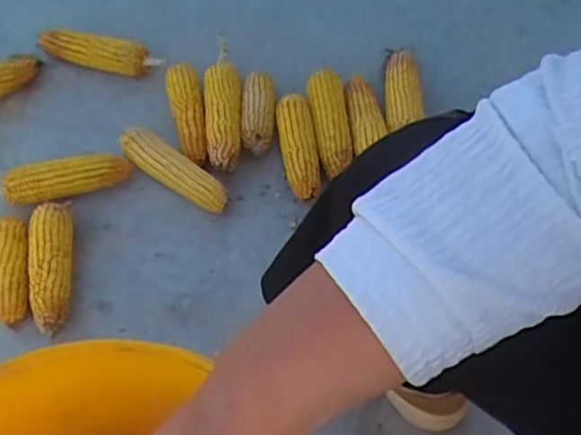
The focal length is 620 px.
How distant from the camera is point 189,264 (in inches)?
31.25

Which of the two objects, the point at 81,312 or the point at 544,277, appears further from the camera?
the point at 81,312

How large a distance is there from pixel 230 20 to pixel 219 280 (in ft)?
1.617

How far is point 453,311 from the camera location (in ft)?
0.865

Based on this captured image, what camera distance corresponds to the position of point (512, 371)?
1.237 feet

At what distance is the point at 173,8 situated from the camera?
3.469ft

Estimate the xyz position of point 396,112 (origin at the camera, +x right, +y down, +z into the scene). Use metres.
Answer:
(0.142, -0.141, 0.835)

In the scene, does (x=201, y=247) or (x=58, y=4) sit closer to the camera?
(x=201, y=247)

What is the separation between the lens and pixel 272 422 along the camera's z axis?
25.8 cm

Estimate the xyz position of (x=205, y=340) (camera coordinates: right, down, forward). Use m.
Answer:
(-0.103, 0.149, 0.755)

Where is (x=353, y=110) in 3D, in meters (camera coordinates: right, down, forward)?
(0.085, -0.147, 0.849)

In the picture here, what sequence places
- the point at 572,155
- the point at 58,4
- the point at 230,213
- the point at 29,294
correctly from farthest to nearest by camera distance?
1. the point at 58,4
2. the point at 230,213
3. the point at 29,294
4. the point at 572,155

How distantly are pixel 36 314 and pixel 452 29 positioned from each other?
0.710m

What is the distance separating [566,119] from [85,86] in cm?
85.3

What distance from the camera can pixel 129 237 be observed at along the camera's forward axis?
0.814 meters

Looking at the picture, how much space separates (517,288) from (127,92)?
80.9 cm

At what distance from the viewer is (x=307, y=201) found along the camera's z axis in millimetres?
818

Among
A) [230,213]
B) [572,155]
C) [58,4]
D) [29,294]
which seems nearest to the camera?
[572,155]

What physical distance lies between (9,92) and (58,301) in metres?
0.385

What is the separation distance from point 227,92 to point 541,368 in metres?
0.631

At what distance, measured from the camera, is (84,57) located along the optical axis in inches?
37.66

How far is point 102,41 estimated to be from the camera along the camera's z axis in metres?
0.930

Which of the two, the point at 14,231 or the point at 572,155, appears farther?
the point at 14,231
